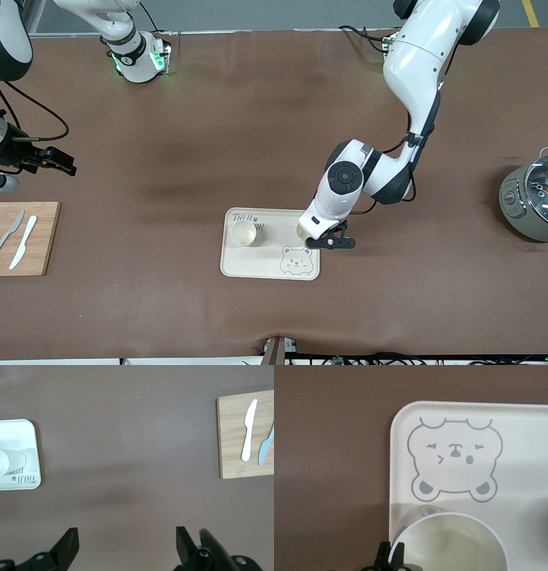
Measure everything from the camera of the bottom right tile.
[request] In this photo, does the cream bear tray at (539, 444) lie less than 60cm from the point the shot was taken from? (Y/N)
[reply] Y
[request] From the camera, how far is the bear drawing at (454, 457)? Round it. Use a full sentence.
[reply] The estimated depth of the bear drawing at (454, 457) from the camera is 24cm.
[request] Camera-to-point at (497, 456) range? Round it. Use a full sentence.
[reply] The distance between the lens and the point at (497, 456) is 24cm.
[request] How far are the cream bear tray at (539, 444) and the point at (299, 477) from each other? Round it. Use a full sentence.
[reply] The estimated distance from the point at (299, 477) to the cream bear tray at (539, 444) is 26cm.
